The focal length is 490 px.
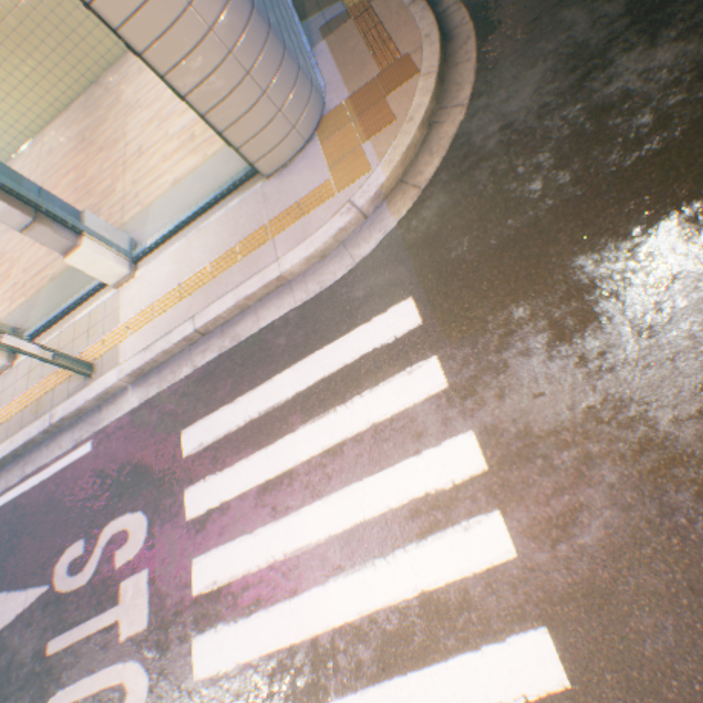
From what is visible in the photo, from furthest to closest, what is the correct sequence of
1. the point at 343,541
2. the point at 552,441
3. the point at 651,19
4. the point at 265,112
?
the point at 265,112 > the point at 651,19 > the point at 343,541 > the point at 552,441

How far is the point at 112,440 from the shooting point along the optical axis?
661 centimetres

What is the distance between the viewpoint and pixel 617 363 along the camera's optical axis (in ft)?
11.7

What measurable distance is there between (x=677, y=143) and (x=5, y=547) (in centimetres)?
912

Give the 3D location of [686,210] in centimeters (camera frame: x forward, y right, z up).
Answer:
(371, 267, 112)

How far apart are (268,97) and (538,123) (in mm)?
3116

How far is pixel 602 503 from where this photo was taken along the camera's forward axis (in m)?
3.29

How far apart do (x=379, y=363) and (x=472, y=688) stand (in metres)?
2.67

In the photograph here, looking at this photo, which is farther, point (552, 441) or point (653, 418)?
point (552, 441)

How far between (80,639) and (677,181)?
7.36 m

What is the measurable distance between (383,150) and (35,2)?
9.94m

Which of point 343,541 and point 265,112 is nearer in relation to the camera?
point 343,541

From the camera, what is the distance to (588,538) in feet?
10.7

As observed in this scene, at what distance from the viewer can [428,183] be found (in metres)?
5.32

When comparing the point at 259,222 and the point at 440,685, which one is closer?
the point at 440,685

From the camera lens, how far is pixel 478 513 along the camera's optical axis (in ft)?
12.2

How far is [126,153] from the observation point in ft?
31.3

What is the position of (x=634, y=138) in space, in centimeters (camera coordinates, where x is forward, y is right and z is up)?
(418, 253, 190)

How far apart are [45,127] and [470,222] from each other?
12.6 m

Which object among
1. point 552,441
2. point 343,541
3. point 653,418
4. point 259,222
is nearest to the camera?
point 653,418

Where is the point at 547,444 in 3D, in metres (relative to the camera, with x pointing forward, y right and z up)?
(3.64, 1.50, -0.71)

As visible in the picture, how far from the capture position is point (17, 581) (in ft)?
21.4

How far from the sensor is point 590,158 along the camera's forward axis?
435cm
